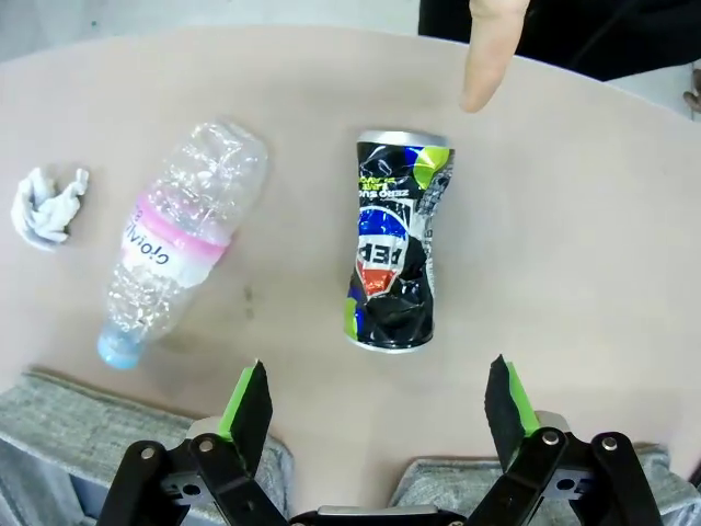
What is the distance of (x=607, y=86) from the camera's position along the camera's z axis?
20.6 centimetres

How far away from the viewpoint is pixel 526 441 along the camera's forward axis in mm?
92

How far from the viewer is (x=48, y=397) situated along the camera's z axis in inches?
9.63

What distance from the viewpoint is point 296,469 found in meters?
0.283

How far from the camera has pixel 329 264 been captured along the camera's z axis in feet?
0.794

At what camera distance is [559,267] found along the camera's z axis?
237 millimetres

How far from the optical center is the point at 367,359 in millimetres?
256

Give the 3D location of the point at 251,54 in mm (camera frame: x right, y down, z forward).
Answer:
(-64, -131, 212)

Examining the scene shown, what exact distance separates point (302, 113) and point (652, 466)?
0.397 metres

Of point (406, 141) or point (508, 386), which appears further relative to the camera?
point (406, 141)

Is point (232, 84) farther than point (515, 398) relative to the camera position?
Yes

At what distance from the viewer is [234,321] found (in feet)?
0.833

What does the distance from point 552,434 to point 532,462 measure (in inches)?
0.53

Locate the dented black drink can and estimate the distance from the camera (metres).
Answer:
(394, 247), 0.194 metres

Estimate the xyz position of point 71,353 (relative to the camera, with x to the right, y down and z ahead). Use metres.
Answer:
(-0.240, 0.071, 0.269)

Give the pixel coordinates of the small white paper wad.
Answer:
(47,204)

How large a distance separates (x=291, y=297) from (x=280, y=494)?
0.148 meters

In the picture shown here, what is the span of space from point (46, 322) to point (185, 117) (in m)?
0.216

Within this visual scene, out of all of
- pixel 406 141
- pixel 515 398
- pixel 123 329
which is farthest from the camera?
pixel 123 329
